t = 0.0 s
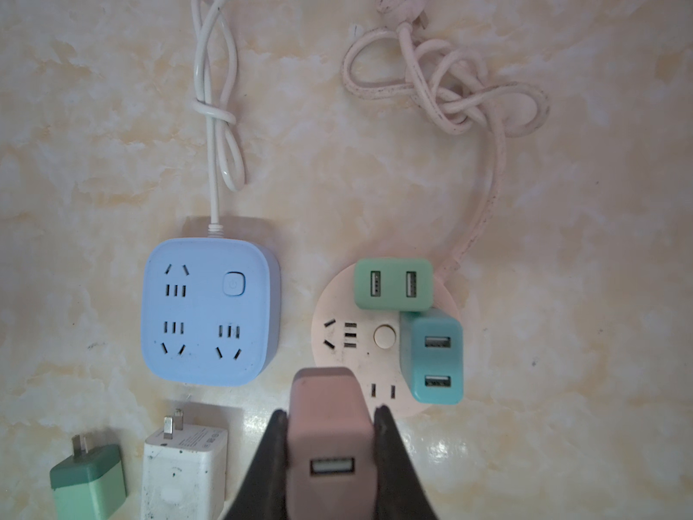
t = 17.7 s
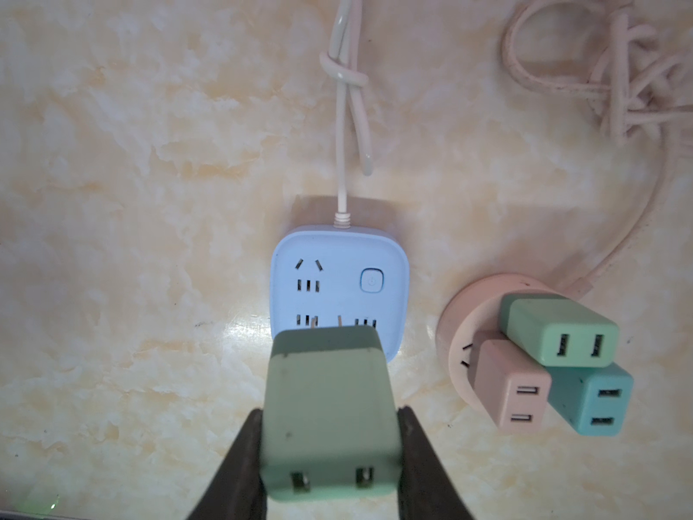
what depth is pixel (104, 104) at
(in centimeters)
19.9 centimetres
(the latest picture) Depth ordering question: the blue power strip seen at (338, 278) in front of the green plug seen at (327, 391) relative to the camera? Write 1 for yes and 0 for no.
0
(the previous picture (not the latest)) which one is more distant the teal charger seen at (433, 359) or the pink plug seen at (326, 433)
the teal charger
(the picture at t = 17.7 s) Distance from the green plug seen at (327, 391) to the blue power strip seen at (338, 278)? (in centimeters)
11.5 centimetres
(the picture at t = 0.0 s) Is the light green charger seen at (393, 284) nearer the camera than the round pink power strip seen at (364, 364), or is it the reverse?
the light green charger
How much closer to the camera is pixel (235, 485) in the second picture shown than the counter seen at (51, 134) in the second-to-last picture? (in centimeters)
18.3 centimetres
